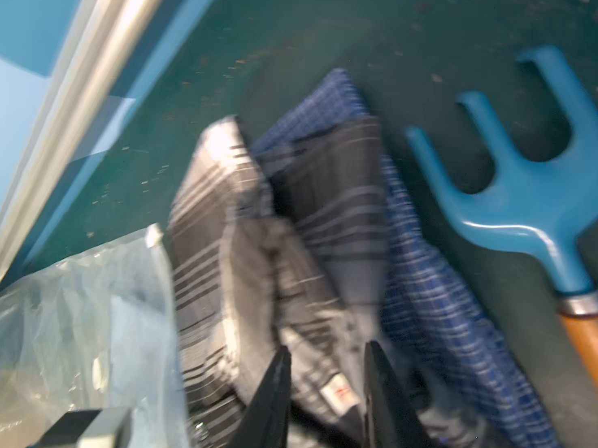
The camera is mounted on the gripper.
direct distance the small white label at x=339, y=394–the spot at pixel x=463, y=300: 0.08 m.
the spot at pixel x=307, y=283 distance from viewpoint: 0.14 m.
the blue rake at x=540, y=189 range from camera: 0.12 m.
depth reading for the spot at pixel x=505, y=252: 0.15 m.
